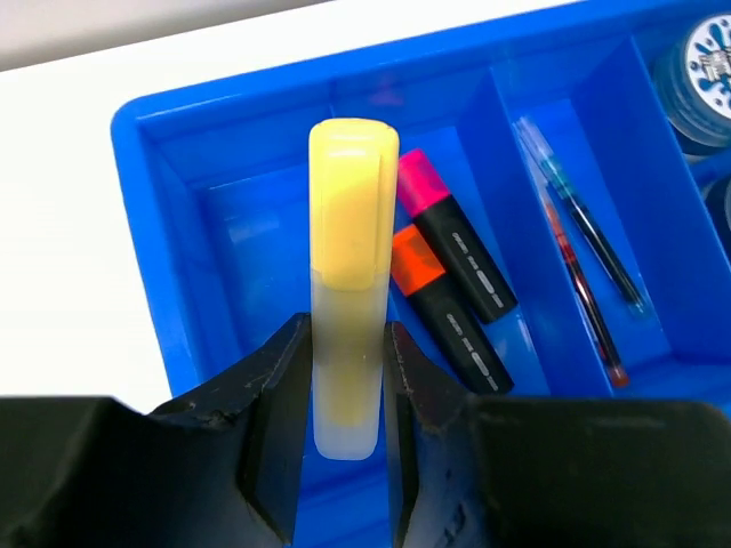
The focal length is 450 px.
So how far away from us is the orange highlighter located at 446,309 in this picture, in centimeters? The camera is 24.0 centimetres from the orange highlighter located at 446,309.
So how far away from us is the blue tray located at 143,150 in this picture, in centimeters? The camera is 17.5 centimetres from the blue tray located at 143,150.
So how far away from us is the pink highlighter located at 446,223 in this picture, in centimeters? The camera is 24.8 centimetres from the pink highlighter located at 446,223.
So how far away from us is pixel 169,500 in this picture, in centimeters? The camera is 5.1 centimetres from pixel 169,500.
